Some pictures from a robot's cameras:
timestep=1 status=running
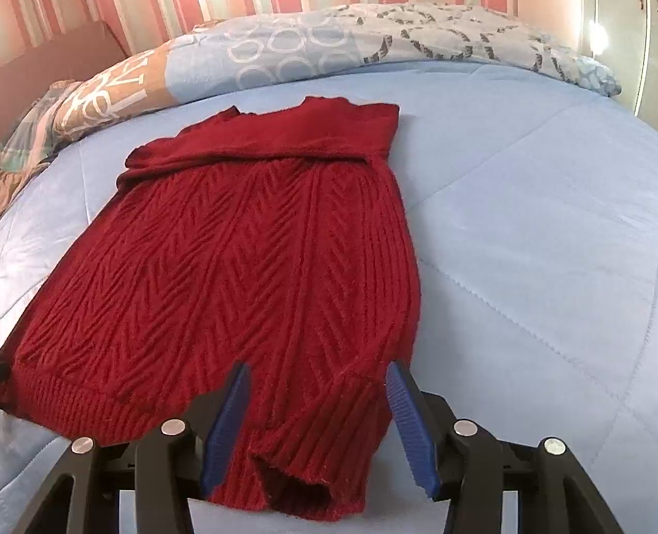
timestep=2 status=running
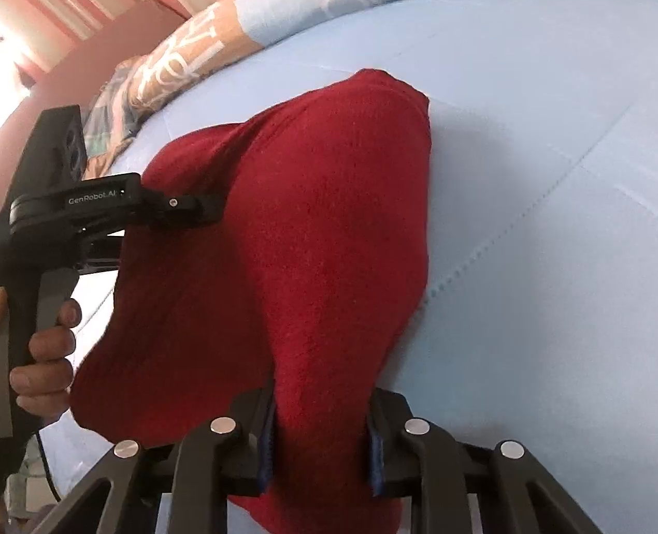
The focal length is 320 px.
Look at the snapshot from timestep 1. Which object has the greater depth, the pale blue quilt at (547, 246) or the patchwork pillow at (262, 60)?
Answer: Comparing the patchwork pillow at (262, 60) and the pale blue quilt at (547, 246), the more distant object is the patchwork pillow.
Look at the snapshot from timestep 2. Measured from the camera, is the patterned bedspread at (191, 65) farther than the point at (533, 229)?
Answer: yes
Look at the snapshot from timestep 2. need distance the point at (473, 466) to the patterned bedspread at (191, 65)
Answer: Taking depth into account, the point at (473, 466) and the patterned bedspread at (191, 65) are 38 inches apart.
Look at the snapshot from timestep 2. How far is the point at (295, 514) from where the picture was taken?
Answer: The camera is separated from the point at (295, 514) by 3 inches.
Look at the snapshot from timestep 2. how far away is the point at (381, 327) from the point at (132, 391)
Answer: The point at (381, 327) lies at a distance from the point at (132, 391) of about 6 inches.
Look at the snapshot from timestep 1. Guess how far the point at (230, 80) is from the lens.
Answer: The camera sees the point at (230, 80) at a depth of 26 inches.
